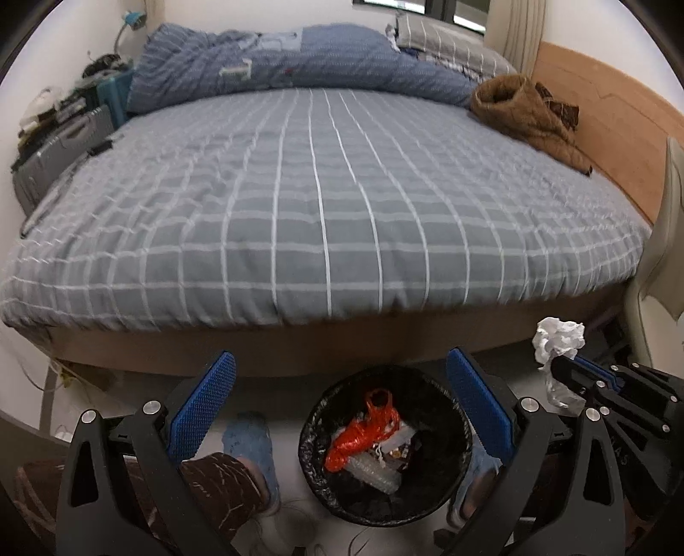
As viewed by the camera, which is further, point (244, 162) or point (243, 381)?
point (243, 381)

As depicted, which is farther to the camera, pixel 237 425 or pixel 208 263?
pixel 237 425

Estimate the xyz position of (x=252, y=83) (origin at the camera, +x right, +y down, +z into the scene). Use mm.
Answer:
(-331, -752, 755)

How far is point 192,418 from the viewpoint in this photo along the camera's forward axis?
0.225ft

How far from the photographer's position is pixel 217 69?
0.682 metres

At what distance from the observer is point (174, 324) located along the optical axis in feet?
0.776

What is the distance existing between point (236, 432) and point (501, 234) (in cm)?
65.1

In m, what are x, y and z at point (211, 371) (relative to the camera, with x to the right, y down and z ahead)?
(-0.050, 0.035, 0.090)

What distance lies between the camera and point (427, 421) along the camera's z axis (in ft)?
1.458

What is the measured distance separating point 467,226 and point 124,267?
1.247 feet

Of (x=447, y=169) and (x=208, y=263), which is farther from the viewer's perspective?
(x=447, y=169)

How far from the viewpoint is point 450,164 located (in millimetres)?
382

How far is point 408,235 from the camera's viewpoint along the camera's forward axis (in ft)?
0.828

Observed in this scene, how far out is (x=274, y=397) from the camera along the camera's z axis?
2.037ft

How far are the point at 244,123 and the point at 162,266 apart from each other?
1.351ft

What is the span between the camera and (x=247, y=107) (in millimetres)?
613

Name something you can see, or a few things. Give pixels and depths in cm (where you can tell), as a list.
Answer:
- suitcase (56,149)
- black-lined trash bin (387,446): 45.0 cm
- wooden headboard (615,123)
- brown jacket (525,111): 54.5 cm
- red bag (364,432): 44.0 cm
- grey checked cover (324,205): 26.7 cm

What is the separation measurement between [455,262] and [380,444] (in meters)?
0.403
